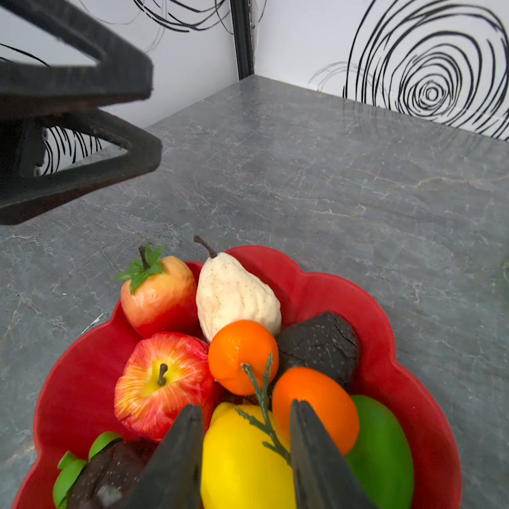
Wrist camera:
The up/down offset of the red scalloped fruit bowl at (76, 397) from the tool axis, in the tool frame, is 9.2 cm down.
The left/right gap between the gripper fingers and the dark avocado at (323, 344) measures 5.4 cm to the right.
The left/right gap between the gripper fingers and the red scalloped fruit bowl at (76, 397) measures 12.0 cm to the left.
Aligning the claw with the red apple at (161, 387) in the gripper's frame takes 4.9 cm to the left and 6.0 cm down.
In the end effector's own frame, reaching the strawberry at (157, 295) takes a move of 6.0 cm to the left, 3.0 cm down and 10.9 cm forward.
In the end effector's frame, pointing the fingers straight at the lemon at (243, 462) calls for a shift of 0.1 cm to the right and 7.1 cm down.
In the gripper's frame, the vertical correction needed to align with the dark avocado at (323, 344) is 4.9 cm down.
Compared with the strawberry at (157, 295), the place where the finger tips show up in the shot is lower.
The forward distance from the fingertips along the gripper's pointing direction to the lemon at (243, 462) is 2.5 cm.
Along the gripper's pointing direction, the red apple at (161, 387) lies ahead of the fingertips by 6.0 cm.
